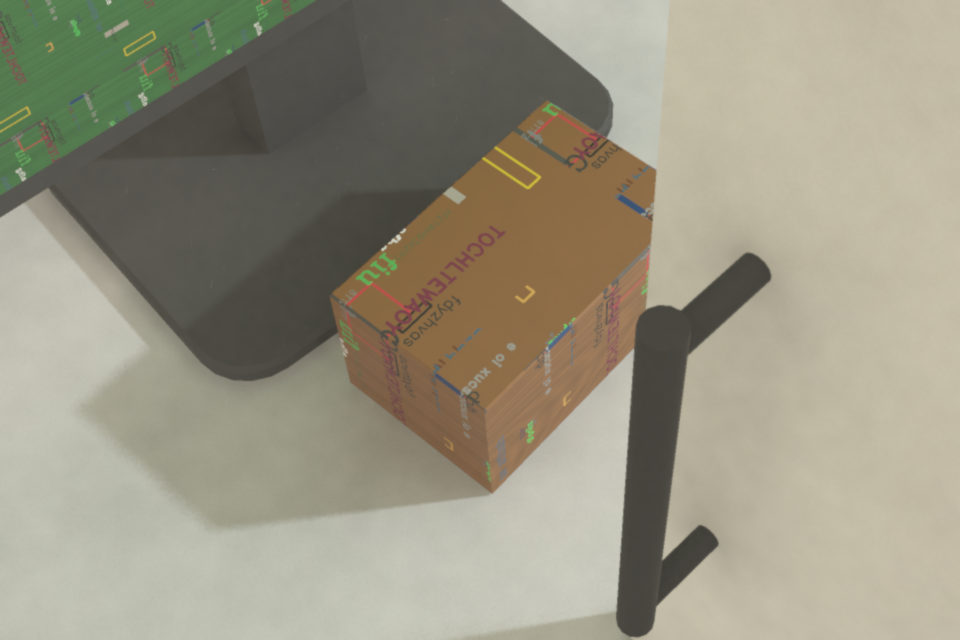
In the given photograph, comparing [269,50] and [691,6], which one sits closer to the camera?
[691,6]

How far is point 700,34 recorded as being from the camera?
282 millimetres

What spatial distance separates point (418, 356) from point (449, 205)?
0.224ft

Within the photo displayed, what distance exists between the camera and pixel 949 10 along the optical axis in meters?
0.230

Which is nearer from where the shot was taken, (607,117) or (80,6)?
(80,6)

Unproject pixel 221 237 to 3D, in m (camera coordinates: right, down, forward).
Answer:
(-0.110, -0.035, 0.643)

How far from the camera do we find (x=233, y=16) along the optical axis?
58.1 cm

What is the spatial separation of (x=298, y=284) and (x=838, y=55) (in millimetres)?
397

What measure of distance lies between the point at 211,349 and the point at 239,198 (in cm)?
7.7

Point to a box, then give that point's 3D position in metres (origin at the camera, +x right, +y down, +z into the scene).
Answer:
[505, 295], at (0.009, -0.009, 0.554)

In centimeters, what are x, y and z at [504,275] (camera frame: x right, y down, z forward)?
(0.9, -1.6, 55.9)

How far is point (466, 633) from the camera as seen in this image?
1.811 ft

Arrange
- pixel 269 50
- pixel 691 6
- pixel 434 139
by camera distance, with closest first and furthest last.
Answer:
pixel 691 6 → pixel 269 50 → pixel 434 139

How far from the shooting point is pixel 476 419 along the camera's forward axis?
538mm

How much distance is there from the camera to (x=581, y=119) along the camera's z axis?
66.9 cm

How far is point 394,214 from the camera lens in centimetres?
64.6

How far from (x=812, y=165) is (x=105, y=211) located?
435mm

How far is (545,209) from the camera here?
1.884ft
